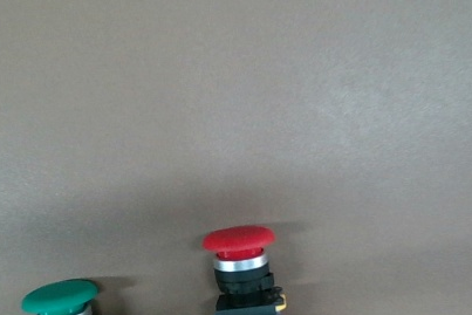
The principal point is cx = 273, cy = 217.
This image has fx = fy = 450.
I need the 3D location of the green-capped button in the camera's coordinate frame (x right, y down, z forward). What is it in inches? (-4.4, 1.7, 9.3)
